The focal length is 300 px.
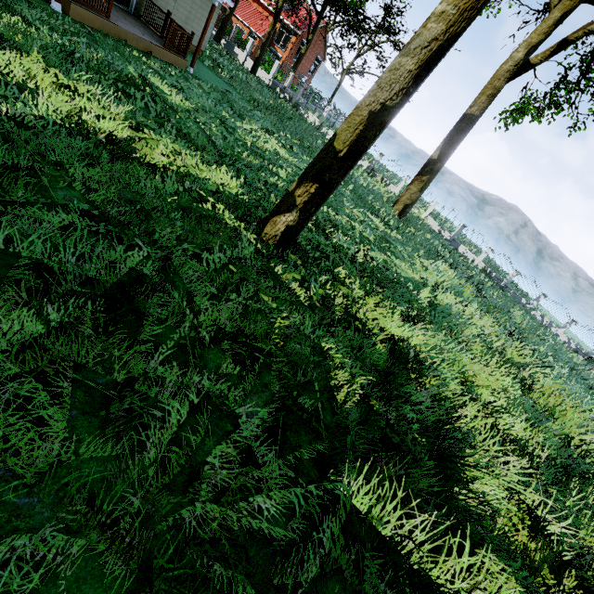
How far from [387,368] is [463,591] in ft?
10.4

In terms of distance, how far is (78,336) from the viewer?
9.36 feet

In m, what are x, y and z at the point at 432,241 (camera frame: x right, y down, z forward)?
(9.94, -4.04, 21.70)

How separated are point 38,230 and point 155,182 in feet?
7.79

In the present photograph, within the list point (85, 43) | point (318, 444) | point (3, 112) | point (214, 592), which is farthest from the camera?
point (85, 43)

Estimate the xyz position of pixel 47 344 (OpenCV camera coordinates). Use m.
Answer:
(-2.13, 0.41, 2.54)

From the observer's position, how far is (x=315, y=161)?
19.6 ft

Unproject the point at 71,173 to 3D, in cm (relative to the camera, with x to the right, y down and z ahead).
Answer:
(-322, -176, 423)

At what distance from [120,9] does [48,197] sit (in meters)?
13.9

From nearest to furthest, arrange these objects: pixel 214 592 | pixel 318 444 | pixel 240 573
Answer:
pixel 214 592, pixel 240 573, pixel 318 444

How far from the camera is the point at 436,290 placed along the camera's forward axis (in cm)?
1196

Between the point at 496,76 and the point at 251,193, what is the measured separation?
16.6m

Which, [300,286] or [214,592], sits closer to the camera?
[214,592]

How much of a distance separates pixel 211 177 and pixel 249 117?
9.40 meters

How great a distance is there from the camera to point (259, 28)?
3756cm

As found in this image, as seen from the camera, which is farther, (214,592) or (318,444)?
(318,444)

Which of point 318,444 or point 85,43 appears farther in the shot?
point 85,43

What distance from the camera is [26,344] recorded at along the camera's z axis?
7.98ft

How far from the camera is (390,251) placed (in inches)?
500

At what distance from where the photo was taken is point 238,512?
2.59 m

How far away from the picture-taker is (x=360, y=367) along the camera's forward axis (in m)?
5.35

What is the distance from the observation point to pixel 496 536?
13.6 feet

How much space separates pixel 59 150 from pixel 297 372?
487cm
